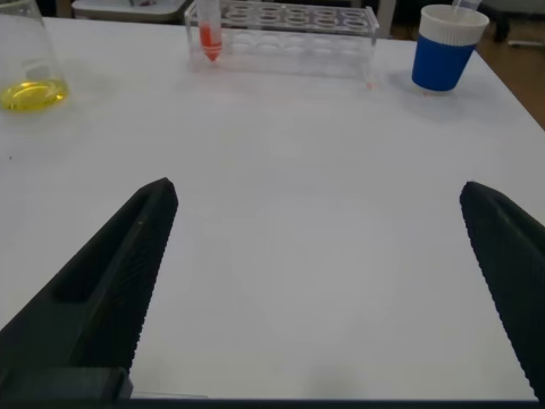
Where along the depth axis is the point at (325,297), counting from the camera? Round it. Tell me briefly. Answer: Depth: 26 cm.
Looking at this photo, is the point at (500,164) farther from the camera than the point at (486,286)? Reply YES or NO. Answer: YES
Camera-to-point at (286,75) range? Round it. Answer in a sentence. Answer: The point at (286,75) sits about 51 cm away.
Between the point at (65,141) and the point at (321,293), which is at greater depth? Answer in a sentence. Answer: It's the point at (65,141).
I want to know how far the point at (64,117) is from the camera. Round it. Answer in a sentence. Answer: The camera is 42 cm from the point at (64,117).
how far is the point at (65,141) from the point at (325,297) in real life
Round it. Tell me briefly. Answer: Roughly 31 cm in a straight line.
